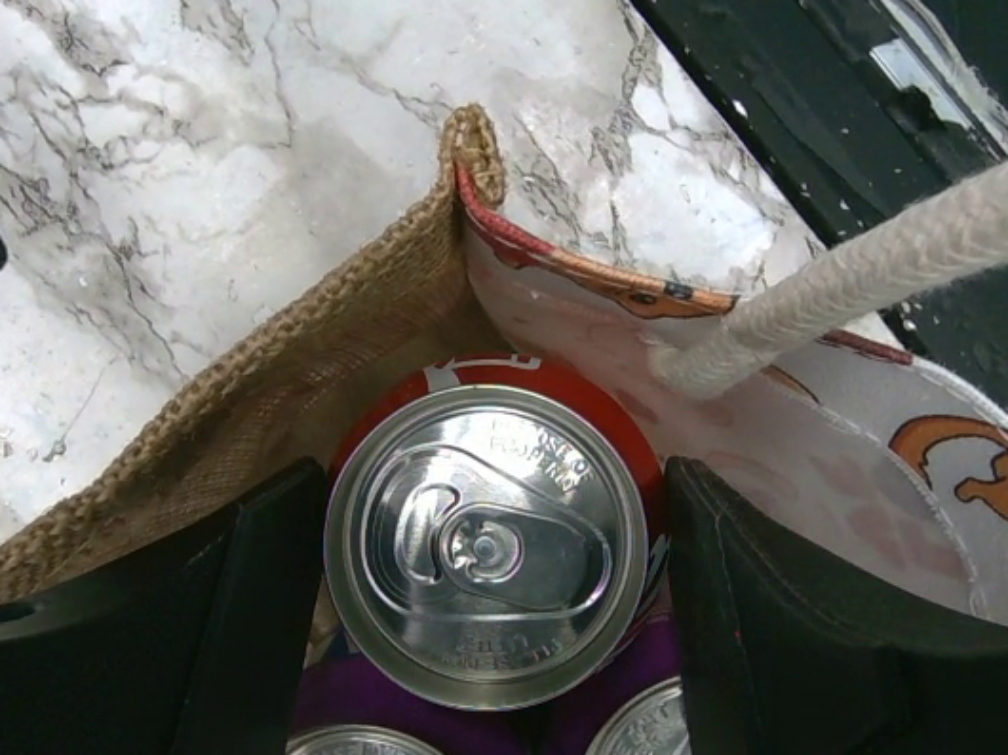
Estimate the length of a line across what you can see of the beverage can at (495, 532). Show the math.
Real size ~ 5.9 cm
Endpoints: (495, 356), (495, 708)
Apparent size = 708 - 356 = 352 px
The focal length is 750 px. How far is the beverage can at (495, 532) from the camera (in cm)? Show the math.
Distance = focal length * real size / apparent size = 750 * 5.9 / 352 = 12.6 cm
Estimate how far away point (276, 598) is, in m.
0.111
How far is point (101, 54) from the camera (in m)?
0.253
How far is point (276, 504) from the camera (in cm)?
11.6
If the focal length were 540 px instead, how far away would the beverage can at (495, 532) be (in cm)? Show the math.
Distance = focal length * real size / apparent size = 540 * 5.9 / 352 = 9.1 cm
